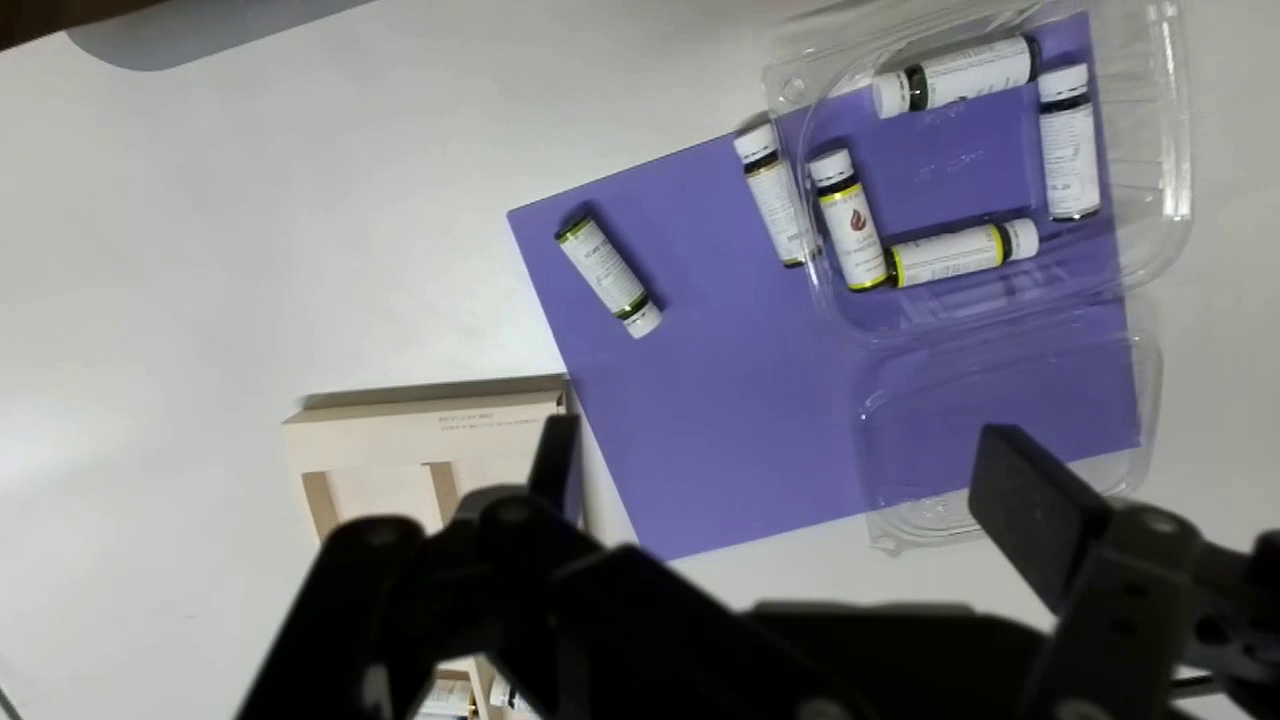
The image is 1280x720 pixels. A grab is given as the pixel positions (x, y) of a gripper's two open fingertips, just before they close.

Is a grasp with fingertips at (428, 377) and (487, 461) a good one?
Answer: Yes

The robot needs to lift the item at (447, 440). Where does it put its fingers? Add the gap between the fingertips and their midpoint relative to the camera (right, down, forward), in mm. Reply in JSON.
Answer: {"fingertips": [[377, 383], [415, 467]], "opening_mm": 64, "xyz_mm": [-164, 42, 487]}

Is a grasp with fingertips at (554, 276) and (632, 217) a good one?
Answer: Yes

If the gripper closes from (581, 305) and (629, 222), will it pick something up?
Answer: Yes

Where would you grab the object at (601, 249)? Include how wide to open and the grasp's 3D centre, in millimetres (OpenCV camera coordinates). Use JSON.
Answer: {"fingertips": [[582, 294], [642, 252]], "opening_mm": 45, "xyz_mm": [-20, -54, 444]}

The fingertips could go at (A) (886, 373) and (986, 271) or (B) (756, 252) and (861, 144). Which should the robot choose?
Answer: B

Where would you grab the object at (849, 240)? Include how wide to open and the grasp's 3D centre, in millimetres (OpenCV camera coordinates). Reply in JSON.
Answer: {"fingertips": [[769, 278], [888, 217]], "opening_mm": 75, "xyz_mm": [108, -68, 431]}

